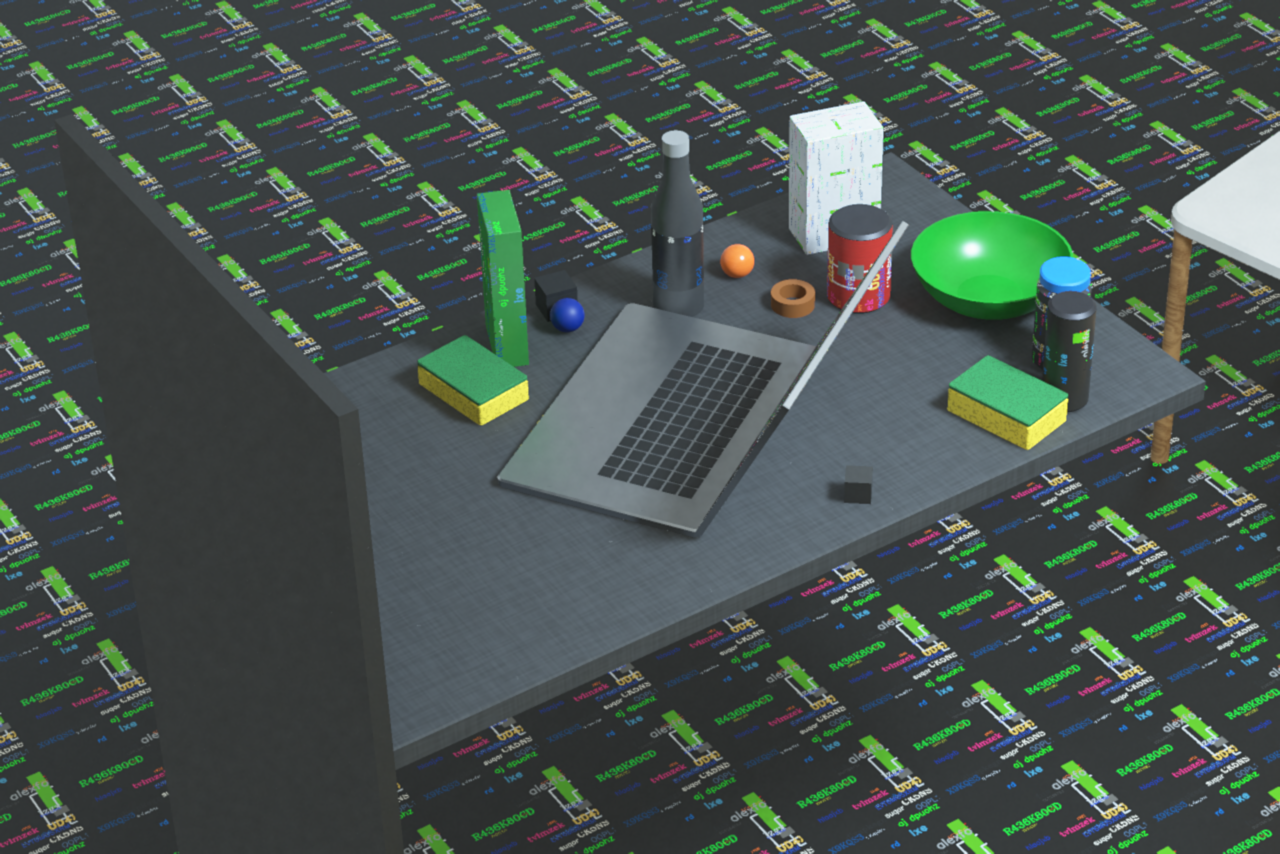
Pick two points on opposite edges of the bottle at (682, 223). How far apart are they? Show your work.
Real size ≈ 5.8 cm
Opposite edges: (651, 224), (702, 223)
Apparent size = √((702 - 651)² + (224 - 223)²) = 51 px
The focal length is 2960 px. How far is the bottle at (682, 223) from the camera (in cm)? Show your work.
Distance from the camera = focal length · real size / apparent size = 2960 · 5.8 / 51 = 336.6 cm
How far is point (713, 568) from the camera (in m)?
3.105
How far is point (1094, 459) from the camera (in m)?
4.633
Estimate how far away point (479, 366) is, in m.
3.339
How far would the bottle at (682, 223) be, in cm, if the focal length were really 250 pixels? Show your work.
Distance from the camera = focal length · real size / apparent size = 250 · 5.8 / 51 = 28.4 cm
